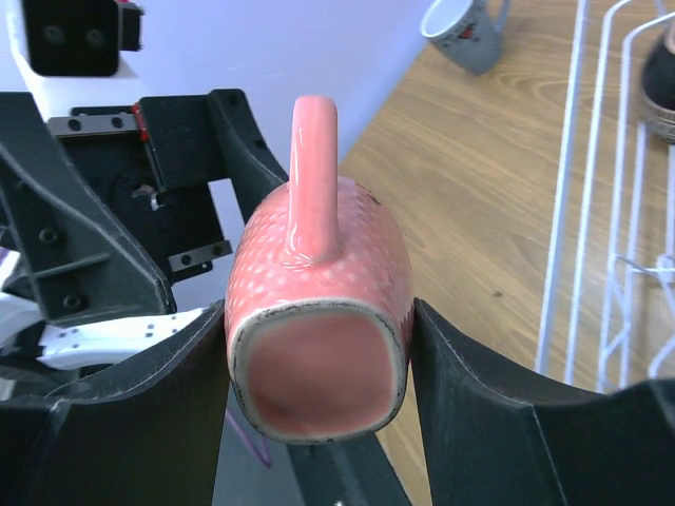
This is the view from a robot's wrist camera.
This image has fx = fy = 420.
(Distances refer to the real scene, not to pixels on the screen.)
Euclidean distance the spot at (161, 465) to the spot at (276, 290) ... 4.3 cm
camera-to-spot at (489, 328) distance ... 38.7 cm
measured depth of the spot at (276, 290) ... 9.8 cm
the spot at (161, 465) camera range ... 8.4 cm
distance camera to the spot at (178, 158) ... 22.3 cm
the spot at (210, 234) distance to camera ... 24.3 cm
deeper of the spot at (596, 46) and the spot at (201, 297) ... The spot at (201, 297)
